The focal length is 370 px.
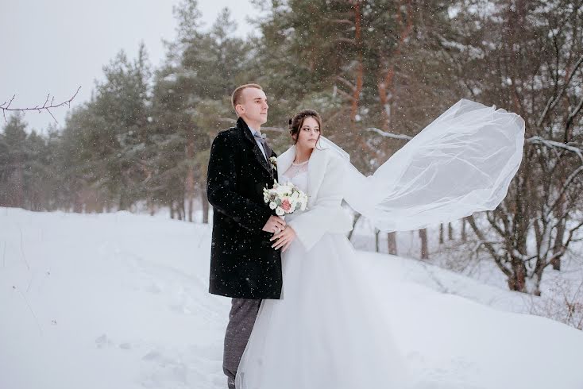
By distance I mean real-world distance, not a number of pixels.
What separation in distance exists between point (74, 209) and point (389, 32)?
151 ft

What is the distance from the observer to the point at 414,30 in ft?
35.5

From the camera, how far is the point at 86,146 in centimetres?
2535

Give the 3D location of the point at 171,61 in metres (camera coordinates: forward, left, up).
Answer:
(23.01, 7.15, 8.00)

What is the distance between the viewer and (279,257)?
2.79 metres

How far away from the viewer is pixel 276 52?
13520 mm

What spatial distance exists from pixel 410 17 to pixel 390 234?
772cm

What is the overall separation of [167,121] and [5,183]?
84.5ft

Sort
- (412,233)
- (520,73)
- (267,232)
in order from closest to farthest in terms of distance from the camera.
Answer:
(267,232)
(520,73)
(412,233)

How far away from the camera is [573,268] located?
11304 mm

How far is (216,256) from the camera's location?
2.74 meters

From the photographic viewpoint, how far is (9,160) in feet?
124

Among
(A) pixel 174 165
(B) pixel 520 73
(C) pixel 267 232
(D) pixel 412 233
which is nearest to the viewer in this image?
(C) pixel 267 232

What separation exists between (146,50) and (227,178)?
2758 centimetres

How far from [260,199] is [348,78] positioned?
416 inches

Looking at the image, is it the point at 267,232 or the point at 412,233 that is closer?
the point at 267,232

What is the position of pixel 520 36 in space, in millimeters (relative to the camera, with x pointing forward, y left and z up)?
(8168, -5168, 3554)

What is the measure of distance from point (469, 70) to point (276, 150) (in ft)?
20.9

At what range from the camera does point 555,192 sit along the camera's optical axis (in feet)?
33.6

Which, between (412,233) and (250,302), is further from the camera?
(412,233)

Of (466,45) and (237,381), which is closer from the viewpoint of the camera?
(237,381)

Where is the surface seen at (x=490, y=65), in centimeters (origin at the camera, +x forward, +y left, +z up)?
(842, -461, 299)

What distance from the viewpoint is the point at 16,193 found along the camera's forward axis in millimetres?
37142
